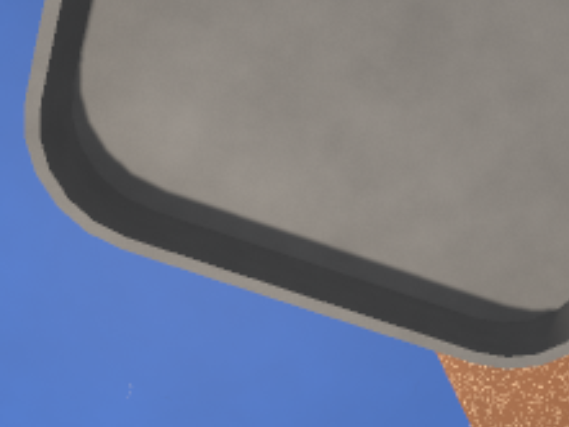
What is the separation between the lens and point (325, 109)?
1.253 ft

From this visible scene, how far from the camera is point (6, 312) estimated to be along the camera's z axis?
1.447 ft

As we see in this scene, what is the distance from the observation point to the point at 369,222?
0.395 meters

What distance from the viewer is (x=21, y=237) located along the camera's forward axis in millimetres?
427

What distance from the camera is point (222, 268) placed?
1.239 ft
